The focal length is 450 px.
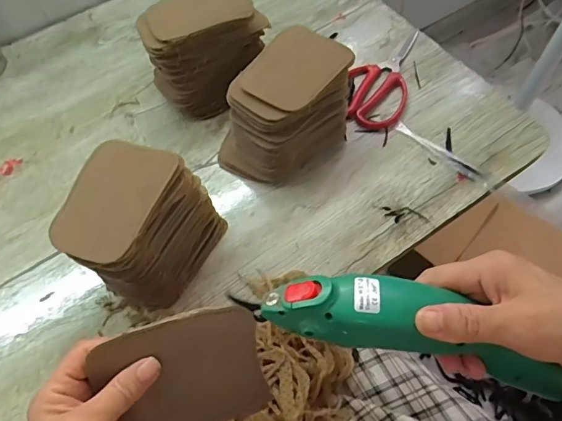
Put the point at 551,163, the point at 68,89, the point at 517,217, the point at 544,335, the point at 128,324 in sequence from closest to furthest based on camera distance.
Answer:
1. the point at 544,335
2. the point at 128,324
3. the point at 68,89
4. the point at 517,217
5. the point at 551,163

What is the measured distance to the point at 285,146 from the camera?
0.480 meters

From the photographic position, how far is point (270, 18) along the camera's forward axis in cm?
68.1

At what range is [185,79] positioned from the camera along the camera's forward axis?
542mm

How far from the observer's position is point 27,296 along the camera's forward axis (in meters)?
0.470

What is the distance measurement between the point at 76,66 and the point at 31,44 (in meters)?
0.102

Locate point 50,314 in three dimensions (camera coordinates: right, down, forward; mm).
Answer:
(-239, 108, 457)

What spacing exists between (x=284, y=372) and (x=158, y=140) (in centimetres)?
33.6

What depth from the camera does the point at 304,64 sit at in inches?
18.79

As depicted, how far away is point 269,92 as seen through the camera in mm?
467

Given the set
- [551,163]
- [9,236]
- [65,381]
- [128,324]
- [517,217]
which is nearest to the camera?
[65,381]

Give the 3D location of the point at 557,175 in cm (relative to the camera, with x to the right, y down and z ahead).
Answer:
(67.5, -8.5, 110.2)

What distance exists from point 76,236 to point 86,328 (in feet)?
0.398

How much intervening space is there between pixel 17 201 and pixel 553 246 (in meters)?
0.988

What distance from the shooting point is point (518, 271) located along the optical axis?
0.881 feet

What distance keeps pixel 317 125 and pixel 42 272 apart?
34.5 centimetres

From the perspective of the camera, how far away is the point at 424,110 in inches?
22.60

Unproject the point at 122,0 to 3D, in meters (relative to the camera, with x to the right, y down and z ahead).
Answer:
(-0.259, -0.344, 0.724)

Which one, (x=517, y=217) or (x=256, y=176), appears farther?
(x=517, y=217)

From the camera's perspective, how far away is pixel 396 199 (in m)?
0.511

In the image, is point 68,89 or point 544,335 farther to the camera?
point 68,89

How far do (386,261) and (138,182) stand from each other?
262 millimetres
